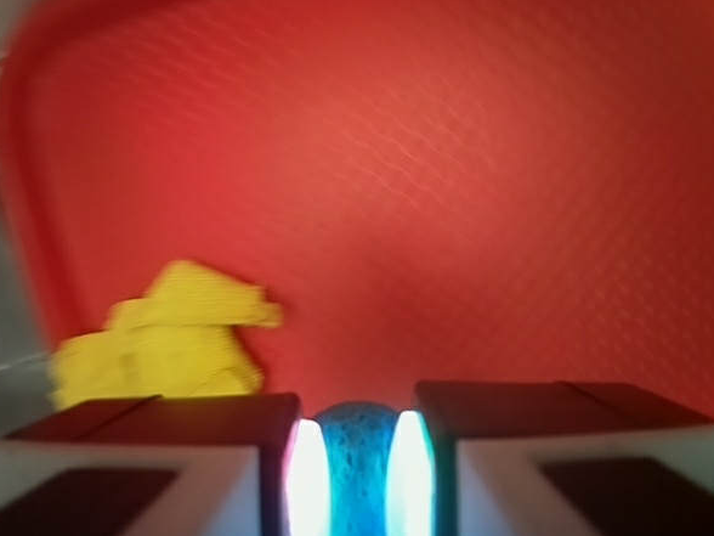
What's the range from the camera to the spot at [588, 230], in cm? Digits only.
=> 20
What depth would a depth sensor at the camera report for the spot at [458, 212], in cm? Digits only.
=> 20
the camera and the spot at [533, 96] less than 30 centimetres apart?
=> Yes.
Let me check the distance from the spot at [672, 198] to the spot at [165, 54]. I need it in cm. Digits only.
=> 26
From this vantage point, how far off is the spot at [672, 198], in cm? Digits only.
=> 19
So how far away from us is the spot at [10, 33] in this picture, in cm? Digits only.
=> 19
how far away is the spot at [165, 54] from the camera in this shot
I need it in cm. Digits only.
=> 19
